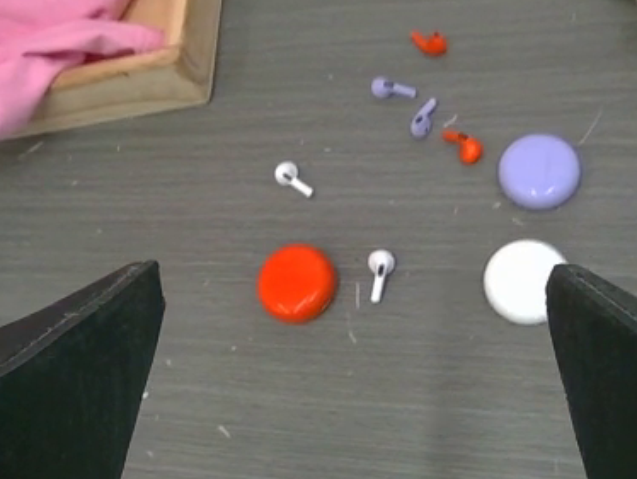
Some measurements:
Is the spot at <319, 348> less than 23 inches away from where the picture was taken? Yes
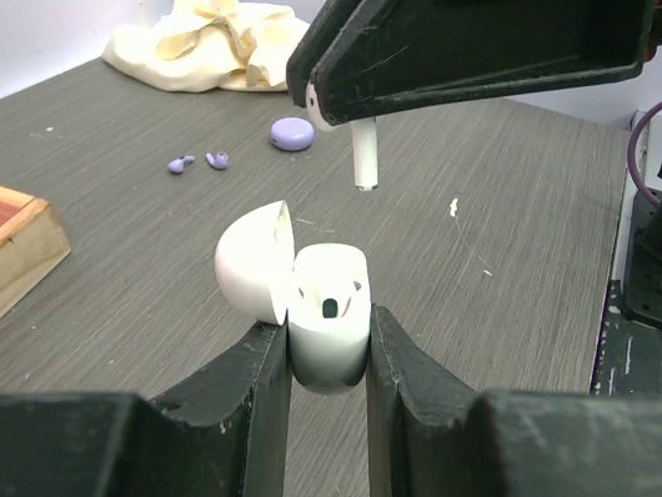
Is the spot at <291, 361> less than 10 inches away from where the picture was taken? Yes
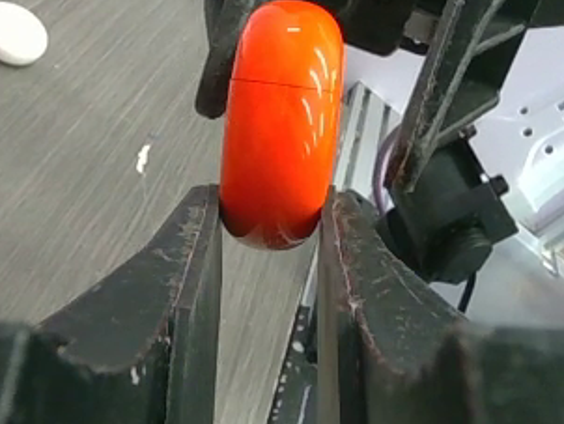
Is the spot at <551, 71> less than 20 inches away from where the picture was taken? No
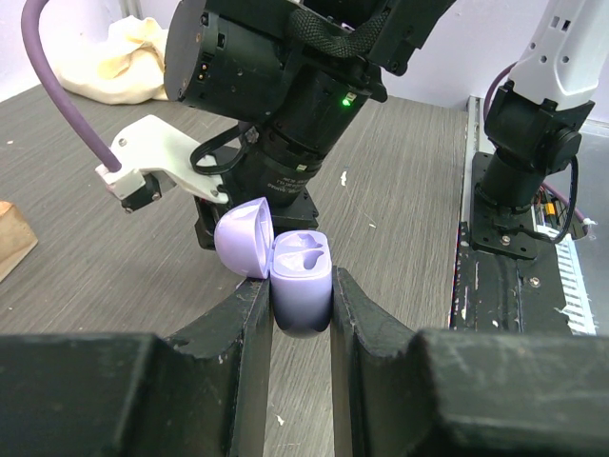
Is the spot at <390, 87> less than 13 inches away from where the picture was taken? No
